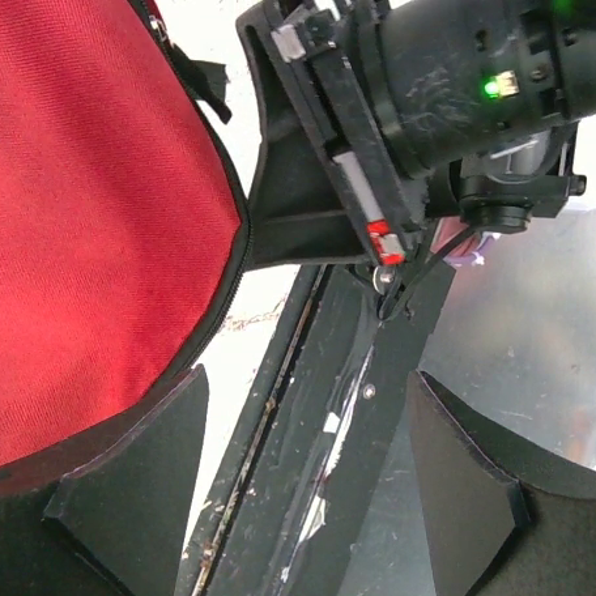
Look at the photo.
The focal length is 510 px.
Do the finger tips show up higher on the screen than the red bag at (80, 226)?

No.

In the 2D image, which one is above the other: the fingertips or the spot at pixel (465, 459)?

The fingertips.

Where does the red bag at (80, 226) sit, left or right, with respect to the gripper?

Left.

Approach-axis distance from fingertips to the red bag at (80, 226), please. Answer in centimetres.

8.8cm.

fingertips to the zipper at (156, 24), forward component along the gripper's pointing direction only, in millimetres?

156mm.

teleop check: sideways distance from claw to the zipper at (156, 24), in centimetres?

Left: 6.8cm.

